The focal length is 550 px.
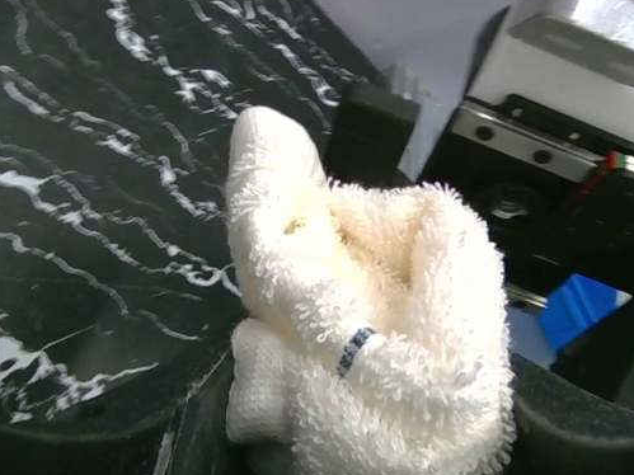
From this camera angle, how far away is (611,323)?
191 mm

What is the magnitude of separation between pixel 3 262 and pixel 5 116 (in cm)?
8.9

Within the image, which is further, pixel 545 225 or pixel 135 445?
pixel 545 225

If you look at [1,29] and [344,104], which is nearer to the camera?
[344,104]

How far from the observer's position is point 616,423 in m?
0.065

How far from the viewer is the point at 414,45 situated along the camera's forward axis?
2.352ft

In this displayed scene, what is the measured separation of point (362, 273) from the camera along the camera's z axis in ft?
0.318

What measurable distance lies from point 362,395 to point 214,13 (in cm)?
48.6

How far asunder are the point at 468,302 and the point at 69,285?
29.6cm

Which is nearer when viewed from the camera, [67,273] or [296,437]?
[296,437]

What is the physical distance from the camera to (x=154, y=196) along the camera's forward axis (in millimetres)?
391

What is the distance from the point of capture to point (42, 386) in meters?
0.301

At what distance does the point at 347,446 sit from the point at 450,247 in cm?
3.7

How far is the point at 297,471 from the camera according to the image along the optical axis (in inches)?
3.29

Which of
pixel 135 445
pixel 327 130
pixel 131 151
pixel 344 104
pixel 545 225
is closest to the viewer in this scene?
pixel 135 445

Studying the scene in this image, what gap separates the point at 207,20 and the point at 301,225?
0.440m

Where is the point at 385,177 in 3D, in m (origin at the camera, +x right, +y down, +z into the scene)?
(0.021, -0.018, 0.165)

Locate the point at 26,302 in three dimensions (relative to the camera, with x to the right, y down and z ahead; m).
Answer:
(-0.156, 0.035, 0.309)

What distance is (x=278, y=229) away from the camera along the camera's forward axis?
101mm

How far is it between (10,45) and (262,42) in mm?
243

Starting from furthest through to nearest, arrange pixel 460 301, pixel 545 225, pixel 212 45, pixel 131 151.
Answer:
pixel 212 45 → pixel 131 151 → pixel 545 225 → pixel 460 301

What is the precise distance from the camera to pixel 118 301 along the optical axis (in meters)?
0.348

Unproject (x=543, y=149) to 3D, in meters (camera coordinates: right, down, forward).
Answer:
(0.071, -0.028, 0.166)
